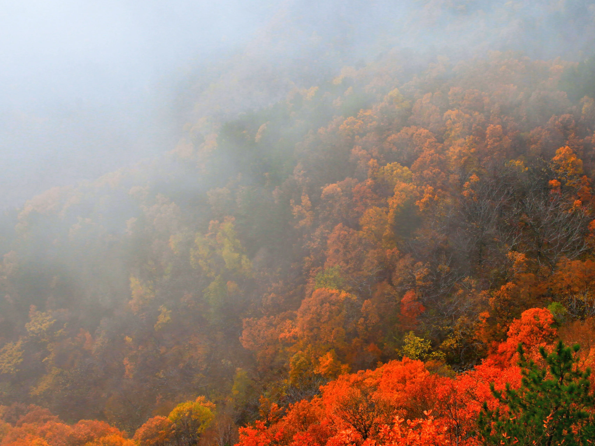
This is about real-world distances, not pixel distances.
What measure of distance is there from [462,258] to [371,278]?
13206 mm

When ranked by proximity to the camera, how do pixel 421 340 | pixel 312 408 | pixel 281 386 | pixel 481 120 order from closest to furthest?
pixel 312 408 < pixel 421 340 < pixel 281 386 < pixel 481 120

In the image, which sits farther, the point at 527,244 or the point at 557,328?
the point at 527,244

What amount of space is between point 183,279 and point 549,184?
6706 centimetres

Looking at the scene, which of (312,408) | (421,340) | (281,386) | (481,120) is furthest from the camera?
(481,120)

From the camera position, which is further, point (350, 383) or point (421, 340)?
point (421, 340)

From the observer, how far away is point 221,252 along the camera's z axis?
8064 centimetres

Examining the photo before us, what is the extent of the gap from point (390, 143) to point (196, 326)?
159 feet

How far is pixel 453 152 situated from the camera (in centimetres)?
6384

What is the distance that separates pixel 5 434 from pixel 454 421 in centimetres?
7087

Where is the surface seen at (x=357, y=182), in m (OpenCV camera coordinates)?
(10.88, -7.21, 72.15)

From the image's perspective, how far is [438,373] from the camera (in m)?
38.7

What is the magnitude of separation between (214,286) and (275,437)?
170 ft

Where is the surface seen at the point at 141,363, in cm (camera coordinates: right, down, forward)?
(-2657, 2448, 7890)

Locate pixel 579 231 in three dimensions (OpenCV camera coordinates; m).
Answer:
(35.76, 1.18, 47.39)

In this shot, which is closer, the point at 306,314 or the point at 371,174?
the point at 306,314

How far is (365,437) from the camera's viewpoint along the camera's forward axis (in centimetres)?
2415

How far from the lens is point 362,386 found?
35.0 meters

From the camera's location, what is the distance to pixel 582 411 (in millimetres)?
12424

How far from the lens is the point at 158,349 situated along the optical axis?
261 feet

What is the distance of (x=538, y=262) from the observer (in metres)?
46.6

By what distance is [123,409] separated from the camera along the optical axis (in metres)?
74.2

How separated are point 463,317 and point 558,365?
109ft
